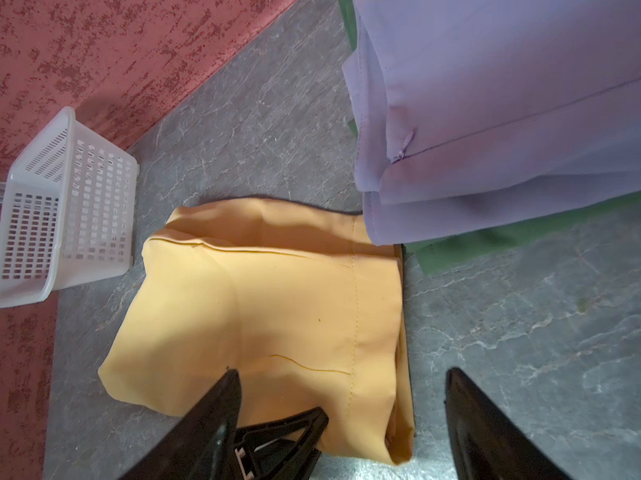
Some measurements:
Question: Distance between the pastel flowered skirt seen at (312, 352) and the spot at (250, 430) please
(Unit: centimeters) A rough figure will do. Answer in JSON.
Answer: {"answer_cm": null}

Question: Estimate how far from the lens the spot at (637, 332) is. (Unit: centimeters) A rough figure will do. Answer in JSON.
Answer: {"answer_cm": 14}

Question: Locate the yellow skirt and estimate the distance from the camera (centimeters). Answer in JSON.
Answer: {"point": [271, 299], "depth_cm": 27}

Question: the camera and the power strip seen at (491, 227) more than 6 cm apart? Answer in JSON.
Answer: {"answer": null}

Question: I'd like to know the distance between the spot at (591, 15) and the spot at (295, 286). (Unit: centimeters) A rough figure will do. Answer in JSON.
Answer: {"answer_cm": 25}

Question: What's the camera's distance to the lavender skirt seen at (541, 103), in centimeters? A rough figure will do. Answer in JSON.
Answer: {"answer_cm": 12}

